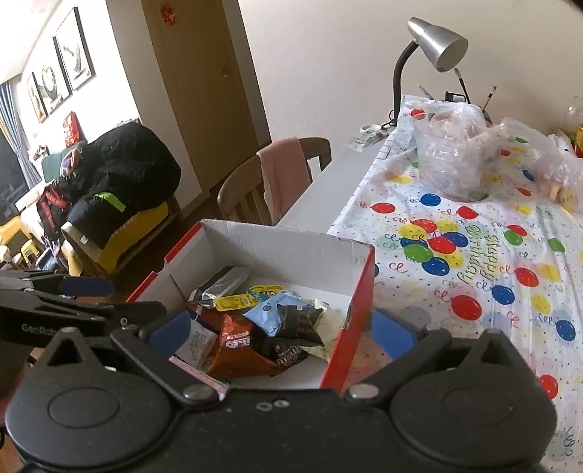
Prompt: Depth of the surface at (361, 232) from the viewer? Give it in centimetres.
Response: 50.1

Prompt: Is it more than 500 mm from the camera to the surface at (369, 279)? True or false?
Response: False

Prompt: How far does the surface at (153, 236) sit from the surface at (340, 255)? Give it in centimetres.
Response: 172.1

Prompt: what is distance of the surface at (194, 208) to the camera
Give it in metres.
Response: 2.174

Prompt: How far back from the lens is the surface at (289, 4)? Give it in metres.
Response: 0.812

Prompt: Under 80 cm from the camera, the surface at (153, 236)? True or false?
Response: False

